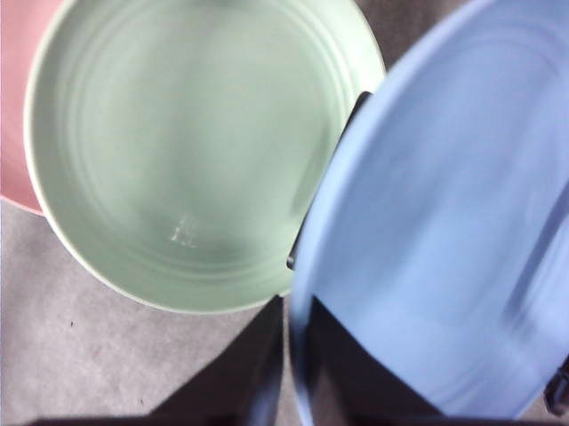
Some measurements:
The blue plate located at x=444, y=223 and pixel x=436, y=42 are 73 millimeters apart.
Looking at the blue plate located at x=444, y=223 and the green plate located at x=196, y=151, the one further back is the green plate.
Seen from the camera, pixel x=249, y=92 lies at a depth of 231 millimeters.
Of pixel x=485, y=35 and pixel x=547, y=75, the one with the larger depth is pixel x=547, y=75.
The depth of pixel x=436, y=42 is 111 millimeters.
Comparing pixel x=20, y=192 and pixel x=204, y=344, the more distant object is pixel x=204, y=344.
